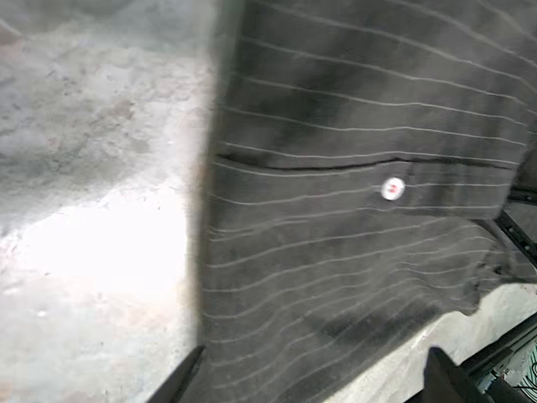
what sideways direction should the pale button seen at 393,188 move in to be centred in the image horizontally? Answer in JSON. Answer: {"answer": "left"}
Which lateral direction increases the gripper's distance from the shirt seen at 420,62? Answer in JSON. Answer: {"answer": "left"}
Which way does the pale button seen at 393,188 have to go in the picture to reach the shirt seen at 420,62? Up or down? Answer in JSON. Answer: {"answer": "up"}
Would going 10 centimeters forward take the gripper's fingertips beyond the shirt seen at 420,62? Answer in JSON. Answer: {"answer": true}
